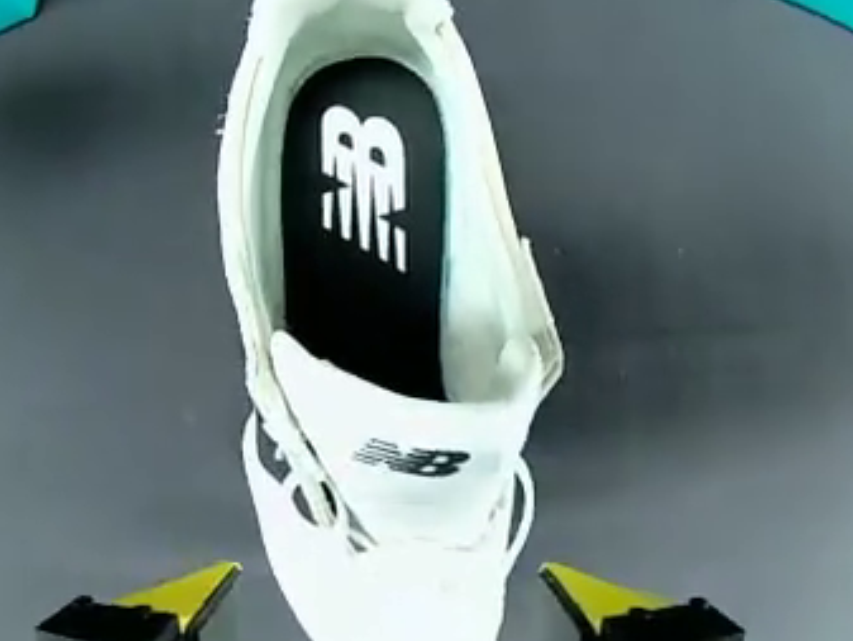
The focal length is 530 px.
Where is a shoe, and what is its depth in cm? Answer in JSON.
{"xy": [401, 348], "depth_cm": 18.9}
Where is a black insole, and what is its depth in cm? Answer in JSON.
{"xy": [363, 145], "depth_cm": 17.2}
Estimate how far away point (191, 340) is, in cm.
22.3
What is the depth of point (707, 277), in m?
0.23
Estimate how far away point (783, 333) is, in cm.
24.0
